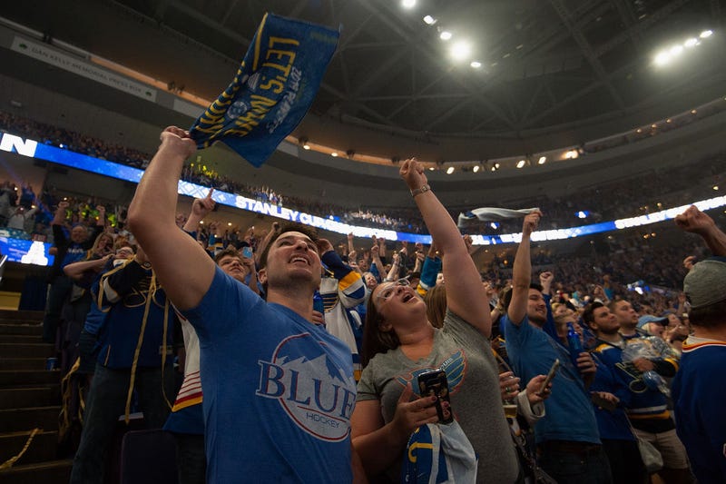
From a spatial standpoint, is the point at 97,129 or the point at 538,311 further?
the point at 97,129

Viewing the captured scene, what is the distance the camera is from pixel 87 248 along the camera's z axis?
3.92 m

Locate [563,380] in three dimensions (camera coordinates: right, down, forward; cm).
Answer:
(124, 86, 228)

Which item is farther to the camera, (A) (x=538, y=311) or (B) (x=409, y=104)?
(B) (x=409, y=104)

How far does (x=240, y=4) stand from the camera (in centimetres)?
1377

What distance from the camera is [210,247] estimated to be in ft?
12.9

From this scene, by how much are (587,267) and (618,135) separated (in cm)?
805

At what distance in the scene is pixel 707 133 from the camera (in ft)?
61.8

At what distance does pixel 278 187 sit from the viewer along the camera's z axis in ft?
65.5

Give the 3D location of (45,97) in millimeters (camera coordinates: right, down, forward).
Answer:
(-11098, -5049, 12930)

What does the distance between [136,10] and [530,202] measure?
2219cm

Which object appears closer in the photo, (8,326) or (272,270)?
(272,270)

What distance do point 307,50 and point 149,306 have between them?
78.3 inches

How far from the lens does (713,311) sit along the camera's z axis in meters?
1.62

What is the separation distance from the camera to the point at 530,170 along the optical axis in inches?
874

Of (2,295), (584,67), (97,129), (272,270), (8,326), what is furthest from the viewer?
(584,67)

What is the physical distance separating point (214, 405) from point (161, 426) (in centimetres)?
177

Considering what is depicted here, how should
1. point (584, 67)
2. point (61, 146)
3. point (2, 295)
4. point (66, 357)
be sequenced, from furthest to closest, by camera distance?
point (584, 67) → point (61, 146) → point (2, 295) → point (66, 357)

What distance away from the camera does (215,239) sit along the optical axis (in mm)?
3916

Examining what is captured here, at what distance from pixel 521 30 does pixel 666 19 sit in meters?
6.00

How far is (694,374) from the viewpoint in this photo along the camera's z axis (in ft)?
5.08

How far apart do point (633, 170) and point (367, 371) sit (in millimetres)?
25772

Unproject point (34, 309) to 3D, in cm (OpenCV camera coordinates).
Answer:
(-574, 117, 645)
